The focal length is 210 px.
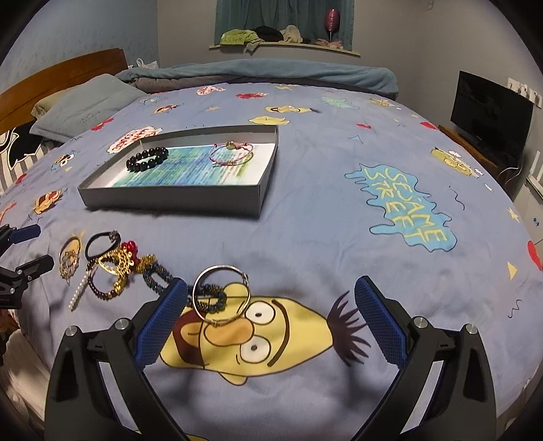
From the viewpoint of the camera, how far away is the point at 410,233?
0.190 m

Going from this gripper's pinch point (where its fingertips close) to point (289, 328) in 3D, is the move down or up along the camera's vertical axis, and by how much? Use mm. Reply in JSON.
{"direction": "down", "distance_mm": 40}

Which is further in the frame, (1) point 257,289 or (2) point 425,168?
(2) point 425,168

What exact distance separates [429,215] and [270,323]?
0.757 feet

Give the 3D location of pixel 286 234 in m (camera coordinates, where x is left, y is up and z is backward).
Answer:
(-0.016, -0.011, -0.189)

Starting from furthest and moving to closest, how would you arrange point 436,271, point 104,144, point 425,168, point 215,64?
point 215,64 > point 104,144 > point 425,168 > point 436,271

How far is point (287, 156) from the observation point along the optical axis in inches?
11.89

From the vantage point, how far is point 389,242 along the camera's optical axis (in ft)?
0.595

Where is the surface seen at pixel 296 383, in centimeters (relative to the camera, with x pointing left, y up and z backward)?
(-1.9, -11.0, -11.1)

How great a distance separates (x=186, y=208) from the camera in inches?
8.26

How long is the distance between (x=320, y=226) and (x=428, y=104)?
7.180 feet

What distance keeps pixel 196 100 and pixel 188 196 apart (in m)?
0.722

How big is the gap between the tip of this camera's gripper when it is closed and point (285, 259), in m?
0.041

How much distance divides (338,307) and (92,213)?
33.1 centimetres

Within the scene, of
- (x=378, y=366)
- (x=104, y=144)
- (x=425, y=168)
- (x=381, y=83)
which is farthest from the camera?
(x=381, y=83)

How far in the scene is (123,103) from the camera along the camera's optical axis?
0.803 metres

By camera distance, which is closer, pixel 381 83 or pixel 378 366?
pixel 378 366

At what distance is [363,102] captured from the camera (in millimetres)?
683

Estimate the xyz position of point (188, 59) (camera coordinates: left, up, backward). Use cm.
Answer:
(92.2, 186.5, -172.2)

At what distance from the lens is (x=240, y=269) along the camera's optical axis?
0.545ft

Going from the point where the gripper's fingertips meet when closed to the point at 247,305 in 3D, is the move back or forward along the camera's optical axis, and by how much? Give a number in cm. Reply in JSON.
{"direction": "forward", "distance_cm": 1.9}

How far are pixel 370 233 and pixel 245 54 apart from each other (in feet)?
7.857

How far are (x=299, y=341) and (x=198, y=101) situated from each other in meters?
0.836

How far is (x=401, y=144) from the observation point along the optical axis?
0.371 m

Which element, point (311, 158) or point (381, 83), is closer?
point (311, 158)

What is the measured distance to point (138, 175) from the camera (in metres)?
0.294

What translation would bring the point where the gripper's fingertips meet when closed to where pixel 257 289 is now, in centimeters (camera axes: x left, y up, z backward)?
(1.0, -1.5, -2.7)
